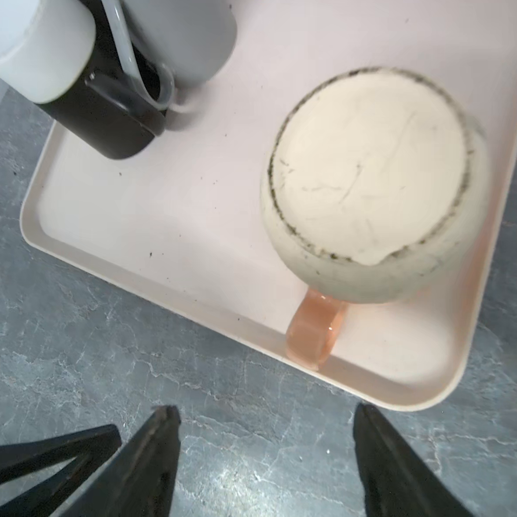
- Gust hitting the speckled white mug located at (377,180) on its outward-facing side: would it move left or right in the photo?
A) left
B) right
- A)
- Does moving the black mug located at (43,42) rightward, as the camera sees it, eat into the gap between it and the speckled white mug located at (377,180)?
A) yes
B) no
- A)
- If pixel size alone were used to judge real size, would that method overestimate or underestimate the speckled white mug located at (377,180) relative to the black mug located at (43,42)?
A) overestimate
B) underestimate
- A)
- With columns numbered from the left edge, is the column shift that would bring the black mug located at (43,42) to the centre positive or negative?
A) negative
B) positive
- B)
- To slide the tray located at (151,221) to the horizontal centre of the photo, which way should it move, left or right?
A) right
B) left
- A)
